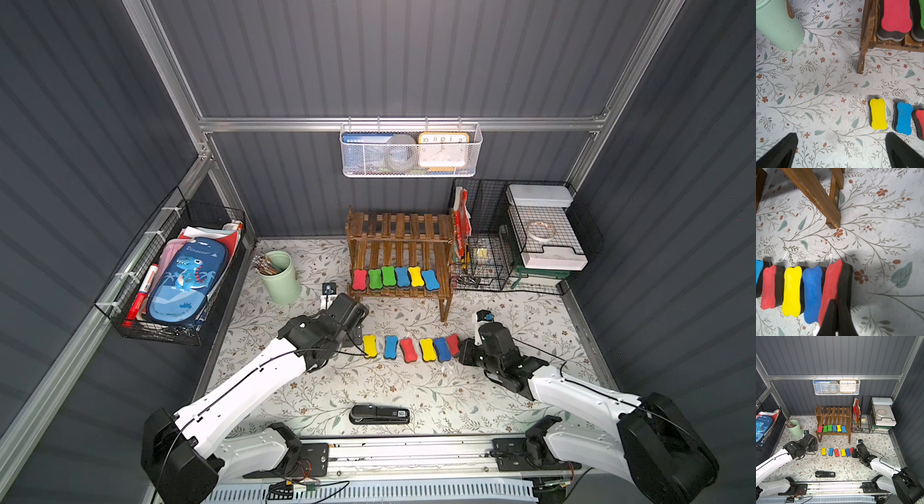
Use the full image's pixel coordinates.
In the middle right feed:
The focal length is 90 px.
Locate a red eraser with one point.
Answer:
[831,283]

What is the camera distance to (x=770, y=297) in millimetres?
164

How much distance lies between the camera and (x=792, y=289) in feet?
0.494

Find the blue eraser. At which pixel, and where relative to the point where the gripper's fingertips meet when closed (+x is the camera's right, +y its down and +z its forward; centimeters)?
(812, 293), offset (-3.8, 0.6, 3.9)

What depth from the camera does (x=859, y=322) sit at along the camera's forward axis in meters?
0.127

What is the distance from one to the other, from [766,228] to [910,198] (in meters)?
0.323

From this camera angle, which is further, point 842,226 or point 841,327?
point 842,226

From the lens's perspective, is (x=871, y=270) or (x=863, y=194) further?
(x=863, y=194)

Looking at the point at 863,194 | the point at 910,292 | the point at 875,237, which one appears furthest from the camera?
the point at 863,194

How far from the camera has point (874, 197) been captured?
15.7 cm

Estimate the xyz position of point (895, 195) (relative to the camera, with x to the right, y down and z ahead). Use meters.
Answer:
(0.085, -0.081, 0.145)

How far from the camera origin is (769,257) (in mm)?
222

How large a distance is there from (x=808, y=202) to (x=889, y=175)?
16.4 cm

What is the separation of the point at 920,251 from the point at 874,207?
8.7 cm

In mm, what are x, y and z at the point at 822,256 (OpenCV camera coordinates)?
(-32, 7, 169)

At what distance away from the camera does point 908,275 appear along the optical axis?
119 millimetres

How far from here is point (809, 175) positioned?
0.302 feet

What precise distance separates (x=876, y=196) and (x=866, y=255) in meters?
0.092

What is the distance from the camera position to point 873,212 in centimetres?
15.2
